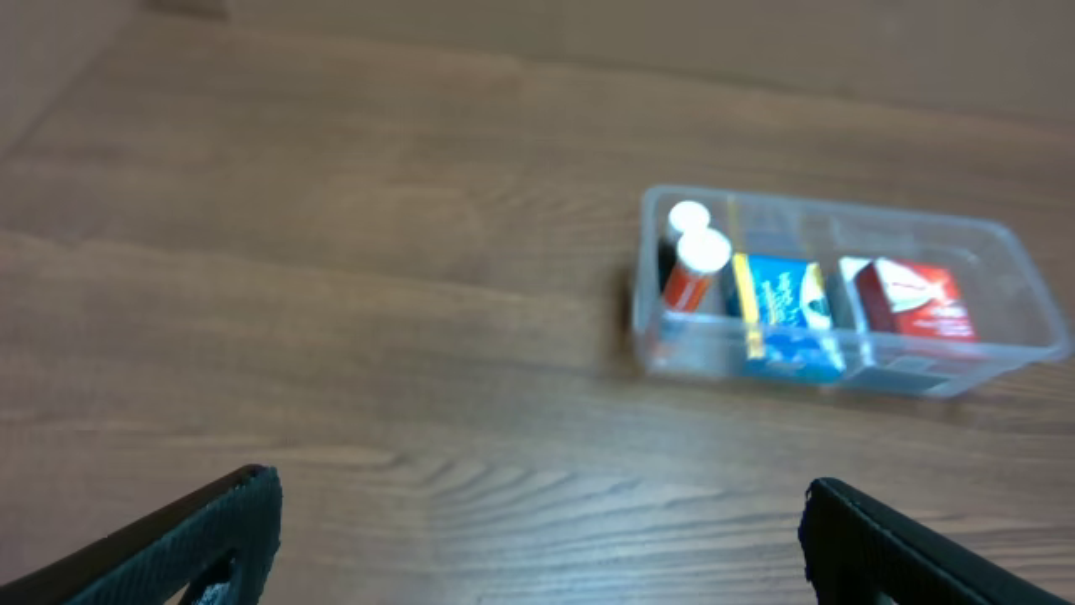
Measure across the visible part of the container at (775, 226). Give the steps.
True span ≈ 15.4 cm
Edges: (845, 387), (863, 207)
Span in the image = √((863 - 845)² + (387 - 207)²) = 181 px
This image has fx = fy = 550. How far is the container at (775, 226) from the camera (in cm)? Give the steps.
Distance = focal length × true span / span in the image = 550 × 15.4 / 181 = 46.8 cm
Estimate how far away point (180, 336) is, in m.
0.453
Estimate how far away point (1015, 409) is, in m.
0.482
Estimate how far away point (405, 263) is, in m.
0.514
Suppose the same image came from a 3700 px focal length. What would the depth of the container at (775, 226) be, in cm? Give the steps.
Distance = focal length × true span / span in the image = 3700 × 15.4 / 181 = 314.8 cm
